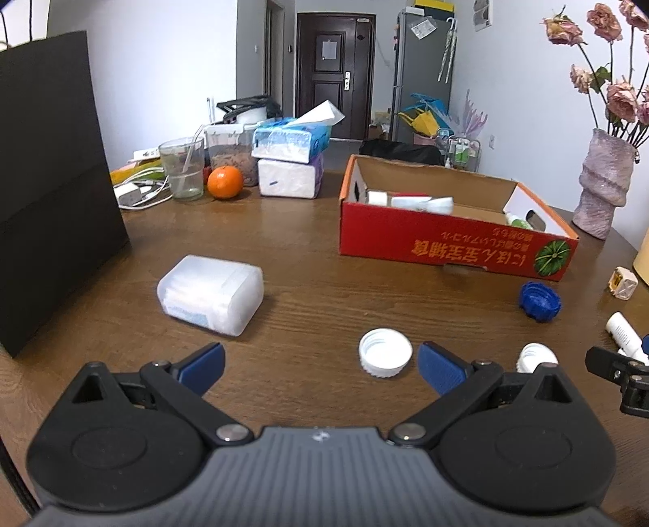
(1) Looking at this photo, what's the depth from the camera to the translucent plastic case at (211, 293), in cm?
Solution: roughly 23.9 cm
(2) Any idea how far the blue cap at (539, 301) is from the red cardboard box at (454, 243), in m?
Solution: roughly 0.128 m
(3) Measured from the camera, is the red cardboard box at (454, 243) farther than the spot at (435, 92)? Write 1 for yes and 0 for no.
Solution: 0
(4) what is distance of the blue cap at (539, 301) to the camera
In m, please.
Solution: roughly 0.286 m
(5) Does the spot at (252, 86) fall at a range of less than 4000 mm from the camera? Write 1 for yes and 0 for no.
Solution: 1
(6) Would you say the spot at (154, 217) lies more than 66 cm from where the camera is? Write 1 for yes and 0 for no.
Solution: 0
